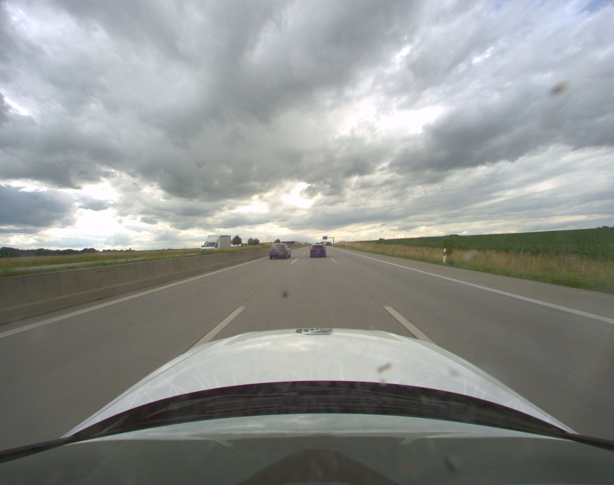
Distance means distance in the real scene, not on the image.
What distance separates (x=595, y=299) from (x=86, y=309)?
1256 cm

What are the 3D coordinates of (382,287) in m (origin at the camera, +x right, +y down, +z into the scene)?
(2.39, 1.55, 7.75)

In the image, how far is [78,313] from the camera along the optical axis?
522 centimetres

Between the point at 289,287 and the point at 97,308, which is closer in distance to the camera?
the point at 97,308

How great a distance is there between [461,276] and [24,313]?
43.9 feet

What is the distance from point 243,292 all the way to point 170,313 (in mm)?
2394

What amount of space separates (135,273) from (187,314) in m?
4.68

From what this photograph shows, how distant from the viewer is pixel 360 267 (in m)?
14.3

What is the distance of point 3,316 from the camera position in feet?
15.0

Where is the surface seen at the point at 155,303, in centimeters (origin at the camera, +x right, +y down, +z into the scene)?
(-408, 162, 603)

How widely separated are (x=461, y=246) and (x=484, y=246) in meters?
4.38

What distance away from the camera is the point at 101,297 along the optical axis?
6.70 m

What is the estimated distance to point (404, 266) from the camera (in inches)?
568

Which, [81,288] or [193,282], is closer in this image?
[81,288]

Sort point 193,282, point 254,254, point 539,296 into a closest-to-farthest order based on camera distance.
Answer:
1. point 539,296
2. point 193,282
3. point 254,254

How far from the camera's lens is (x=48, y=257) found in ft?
82.1

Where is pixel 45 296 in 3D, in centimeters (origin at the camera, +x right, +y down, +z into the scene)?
(-620, 128, 536)

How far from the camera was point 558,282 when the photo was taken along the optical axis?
25.8 ft

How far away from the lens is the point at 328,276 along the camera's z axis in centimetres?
1027

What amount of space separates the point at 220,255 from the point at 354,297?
11808mm

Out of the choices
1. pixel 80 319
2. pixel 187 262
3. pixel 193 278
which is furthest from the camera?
pixel 187 262

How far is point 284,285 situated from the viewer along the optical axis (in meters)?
8.42

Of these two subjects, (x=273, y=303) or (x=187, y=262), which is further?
(x=187, y=262)
